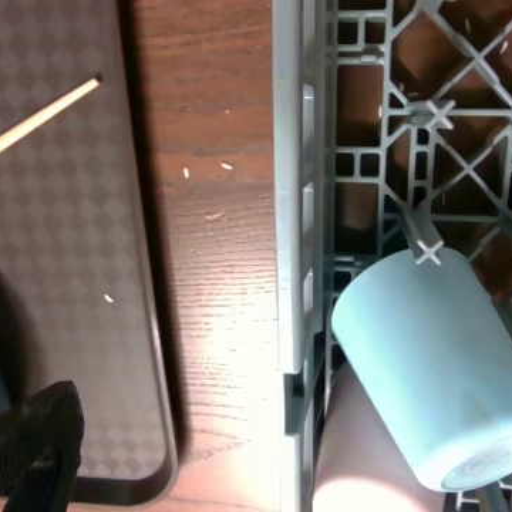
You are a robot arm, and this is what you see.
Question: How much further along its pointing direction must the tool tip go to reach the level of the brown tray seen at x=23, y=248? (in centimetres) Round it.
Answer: 21 cm.

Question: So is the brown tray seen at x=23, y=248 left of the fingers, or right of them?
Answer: Left.

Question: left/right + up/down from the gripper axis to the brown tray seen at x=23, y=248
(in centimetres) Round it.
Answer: 19 cm left, 5 cm down.

